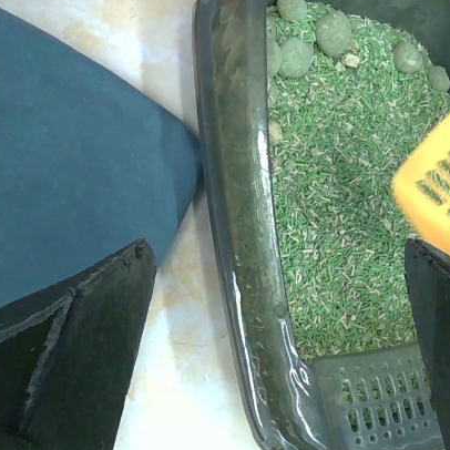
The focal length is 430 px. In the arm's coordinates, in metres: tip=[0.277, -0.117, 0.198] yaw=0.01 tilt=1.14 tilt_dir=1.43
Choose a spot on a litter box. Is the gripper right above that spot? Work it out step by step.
Litter box: pixel (354, 406)
Going straight down, the gripper lands at: (221, 272)
Gap right in the picture ≈ 0.082 m
Gap up in the picture ≈ -0.078 m
Picture right, in the arm's axes = (cos(yaw), sin(yaw)) = (cos(0.01), sin(0.01)) = (1.000, 0.010)
Picture up, in the arm's axes = (-sin(yaw), cos(yaw)) = (-0.010, 1.000)
Move = gap right × picture right + gap up × picture up = 0.082 × (1.000, 0.010) + (-0.078) × (-0.010, 1.000) = (0.083, -0.077) m
New position = tip + move = (0.277, -0.117) + (0.083, -0.077) = (0.360, -0.194) m
Length of the move = √(0.083² + (-0.077)²) = 0.113 m
Lined up (within 0.02 m)? 0.113 ≥ 0.02, so no
